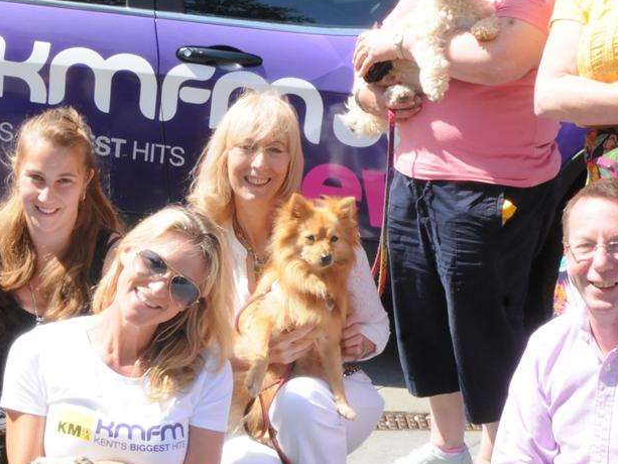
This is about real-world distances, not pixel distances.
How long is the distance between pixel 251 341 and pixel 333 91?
1.49m

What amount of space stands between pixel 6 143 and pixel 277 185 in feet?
5.85

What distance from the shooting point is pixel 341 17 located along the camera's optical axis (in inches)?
193

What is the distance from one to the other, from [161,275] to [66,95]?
2244mm

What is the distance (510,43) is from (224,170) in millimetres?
907

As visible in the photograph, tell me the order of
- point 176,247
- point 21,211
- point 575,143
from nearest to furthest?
point 176,247 → point 21,211 → point 575,143

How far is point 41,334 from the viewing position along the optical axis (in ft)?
10.2

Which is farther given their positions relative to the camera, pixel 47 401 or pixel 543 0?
pixel 543 0

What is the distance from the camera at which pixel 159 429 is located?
9.74 ft

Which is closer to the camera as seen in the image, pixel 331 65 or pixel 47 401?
pixel 47 401

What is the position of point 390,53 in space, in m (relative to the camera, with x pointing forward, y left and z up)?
(3.89, -0.25, 0.55)

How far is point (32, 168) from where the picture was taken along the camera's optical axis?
3497mm

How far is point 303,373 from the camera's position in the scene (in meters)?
3.61

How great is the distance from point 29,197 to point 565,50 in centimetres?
154

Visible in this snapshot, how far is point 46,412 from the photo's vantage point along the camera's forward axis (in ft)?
9.92

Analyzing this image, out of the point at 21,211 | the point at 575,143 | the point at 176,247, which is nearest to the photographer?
the point at 176,247

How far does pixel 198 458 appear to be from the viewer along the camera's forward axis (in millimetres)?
3010

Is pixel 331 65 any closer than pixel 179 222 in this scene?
No

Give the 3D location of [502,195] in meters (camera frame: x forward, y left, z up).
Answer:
(3.79, -0.58, 0.11)

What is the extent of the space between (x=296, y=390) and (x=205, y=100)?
1.71 metres

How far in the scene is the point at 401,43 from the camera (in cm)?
384

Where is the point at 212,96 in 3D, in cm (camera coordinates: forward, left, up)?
(484, 38, 53)

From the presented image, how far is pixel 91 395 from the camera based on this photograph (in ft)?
9.80
